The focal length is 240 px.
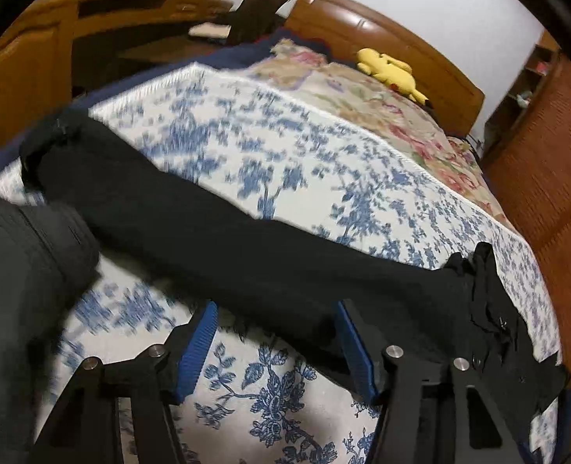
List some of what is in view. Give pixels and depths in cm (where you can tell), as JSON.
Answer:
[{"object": "blue-flowered bedsheet", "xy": [281, 154], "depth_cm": 28.1}, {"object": "slatted wardrobe", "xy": [547, 158]}, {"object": "dark grey garment", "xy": [15, 264]}]

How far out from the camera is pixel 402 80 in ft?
3.521

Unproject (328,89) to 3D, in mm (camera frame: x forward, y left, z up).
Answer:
(659, -139, 449)

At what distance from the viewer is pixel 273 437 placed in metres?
0.102

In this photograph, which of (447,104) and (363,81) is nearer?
(363,81)

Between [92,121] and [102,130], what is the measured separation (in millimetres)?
24

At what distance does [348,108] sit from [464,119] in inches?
54.47

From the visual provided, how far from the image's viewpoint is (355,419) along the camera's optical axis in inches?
4.84

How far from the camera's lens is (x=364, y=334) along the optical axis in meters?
0.084

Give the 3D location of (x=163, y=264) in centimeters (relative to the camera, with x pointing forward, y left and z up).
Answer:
(12.7, 7.1, -1.8)

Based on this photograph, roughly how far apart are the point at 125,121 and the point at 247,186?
180 millimetres

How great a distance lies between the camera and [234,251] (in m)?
0.141

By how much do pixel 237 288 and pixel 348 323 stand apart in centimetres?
6.5

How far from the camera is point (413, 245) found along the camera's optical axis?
280 millimetres

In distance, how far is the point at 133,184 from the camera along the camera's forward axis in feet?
0.464

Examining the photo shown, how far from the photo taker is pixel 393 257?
0.802 feet

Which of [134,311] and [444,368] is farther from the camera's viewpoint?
[134,311]

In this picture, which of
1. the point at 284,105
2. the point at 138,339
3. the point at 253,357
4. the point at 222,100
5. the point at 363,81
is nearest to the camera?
the point at 138,339
